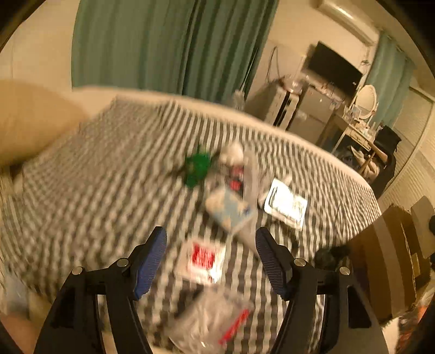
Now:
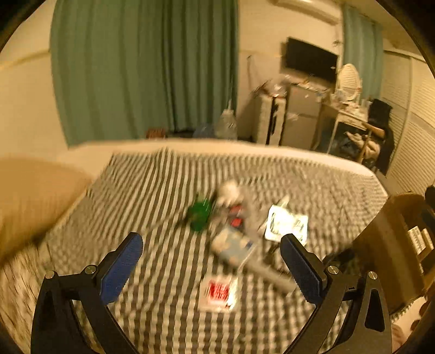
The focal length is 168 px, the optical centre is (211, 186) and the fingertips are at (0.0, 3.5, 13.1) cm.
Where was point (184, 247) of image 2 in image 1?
[172, 200]
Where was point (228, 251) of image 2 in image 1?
[220, 214]
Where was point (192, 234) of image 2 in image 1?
[182, 188]
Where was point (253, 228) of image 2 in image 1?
[253, 196]
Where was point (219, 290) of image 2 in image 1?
[203, 256]
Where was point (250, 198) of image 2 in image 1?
[255, 164]
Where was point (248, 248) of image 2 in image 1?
[243, 216]
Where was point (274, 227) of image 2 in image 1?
[273, 201]
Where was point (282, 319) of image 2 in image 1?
[268, 306]
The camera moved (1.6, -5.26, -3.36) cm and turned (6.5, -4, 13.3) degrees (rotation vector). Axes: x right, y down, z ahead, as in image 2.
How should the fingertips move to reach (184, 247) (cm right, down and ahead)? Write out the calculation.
In image 1: (172, 200)
Lens distortion: too large to triangulate
Depth ≈ 30.7 cm
Right of the camera ≈ -5.2 cm
Down from the camera ≈ 11.8 cm
From the fingertips = (right, down, depth) - fingertips = (-5.2, 11.8, 30.7) - (0.0, 3.5, 13.1) = (-5.2, 8.3, 17.6) cm
Between the fingers? no
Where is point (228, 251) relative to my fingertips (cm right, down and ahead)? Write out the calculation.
In image 1: (220, 214)
Lens distortion: too large to triangulate
Depth ≈ 27.9 cm
Right of the camera ≈ 3.0 cm
Down from the camera ≈ 11.5 cm
From the fingertips = (right, down, depth) - fingertips = (3.0, 11.5, 27.9) - (0.0, 3.5, 13.1) = (3.0, 8.0, 14.8) cm
Between the fingers? no
